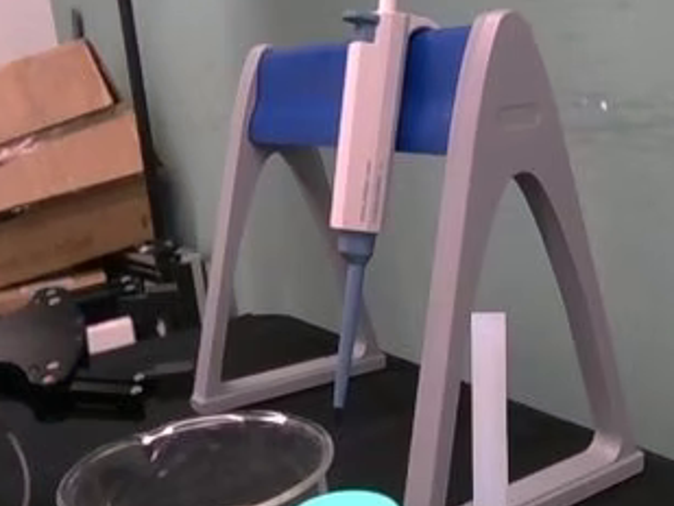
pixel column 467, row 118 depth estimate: 41.2 centimeters
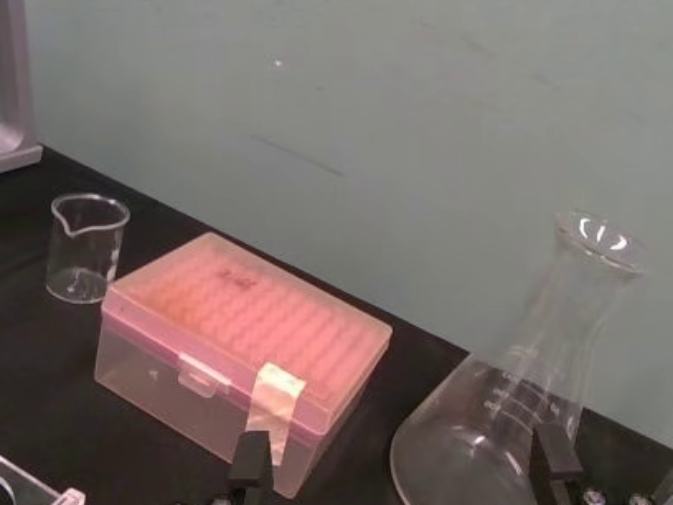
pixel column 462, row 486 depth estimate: 29.1 centimeters
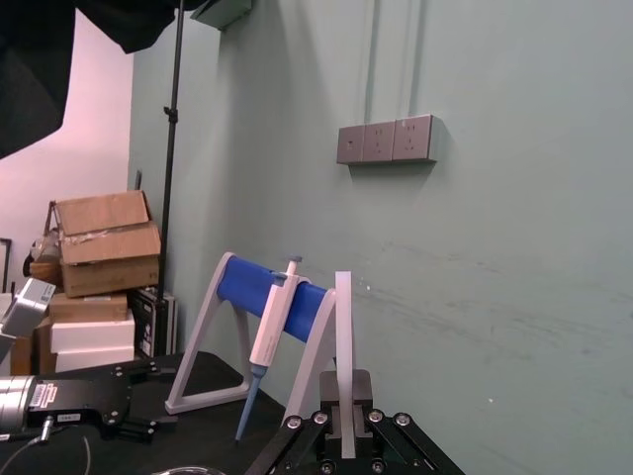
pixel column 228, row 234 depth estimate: 142.2 centimeters
